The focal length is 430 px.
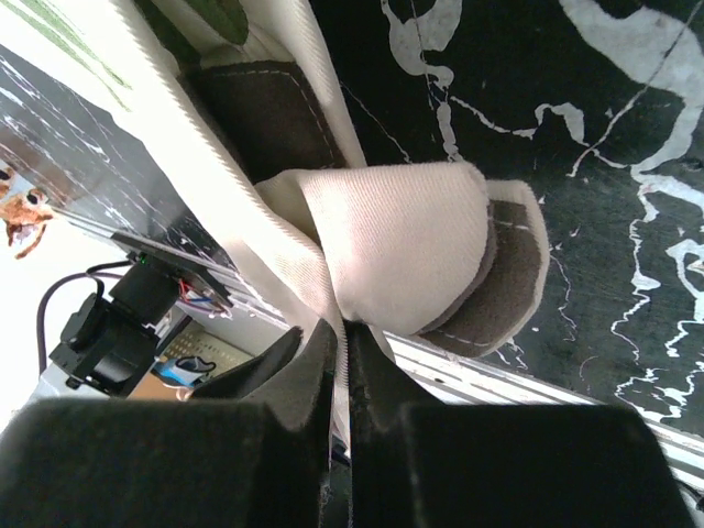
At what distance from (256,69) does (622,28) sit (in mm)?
82

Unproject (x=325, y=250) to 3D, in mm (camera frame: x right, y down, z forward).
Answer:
(-7, -5, 107)

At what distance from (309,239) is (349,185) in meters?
0.024

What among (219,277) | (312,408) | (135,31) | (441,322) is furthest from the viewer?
(219,277)

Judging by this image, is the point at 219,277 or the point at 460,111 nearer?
the point at 460,111

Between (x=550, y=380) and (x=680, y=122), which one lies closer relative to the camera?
(x=680, y=122)

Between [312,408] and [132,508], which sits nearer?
[132,508]

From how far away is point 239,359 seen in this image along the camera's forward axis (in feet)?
2.633

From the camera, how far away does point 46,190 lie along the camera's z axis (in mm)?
578

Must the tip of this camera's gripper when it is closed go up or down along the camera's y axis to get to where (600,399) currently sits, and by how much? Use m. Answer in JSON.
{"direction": "down", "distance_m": 0.042}

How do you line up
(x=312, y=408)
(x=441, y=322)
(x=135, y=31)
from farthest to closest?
(x=441, y=322)
(x=135, y=31)
(x=312, y=408)

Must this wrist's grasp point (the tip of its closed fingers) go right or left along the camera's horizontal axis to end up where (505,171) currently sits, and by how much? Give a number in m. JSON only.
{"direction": "right", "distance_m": 0.044}

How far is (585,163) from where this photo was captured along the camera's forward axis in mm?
102

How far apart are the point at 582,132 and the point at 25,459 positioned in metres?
0.110

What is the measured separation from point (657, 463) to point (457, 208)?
2.59 inches

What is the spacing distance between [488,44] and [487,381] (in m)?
0.212

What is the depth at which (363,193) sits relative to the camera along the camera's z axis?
95 millimetres

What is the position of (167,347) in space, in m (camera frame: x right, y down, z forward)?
(-0.355, 0.150, 0.824)

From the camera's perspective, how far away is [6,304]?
0.650m

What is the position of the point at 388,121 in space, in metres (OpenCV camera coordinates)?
(0.011, -0.043, 0.127)

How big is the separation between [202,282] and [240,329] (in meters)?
0.188

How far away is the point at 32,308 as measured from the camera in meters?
0.677

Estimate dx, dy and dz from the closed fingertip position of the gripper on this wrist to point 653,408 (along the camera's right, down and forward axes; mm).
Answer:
(129, 39, 31)

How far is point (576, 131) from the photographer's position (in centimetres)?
9.7

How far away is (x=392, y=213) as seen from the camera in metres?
0.095

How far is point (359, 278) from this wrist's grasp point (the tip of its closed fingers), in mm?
44

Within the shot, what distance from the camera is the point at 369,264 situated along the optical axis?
105 mm
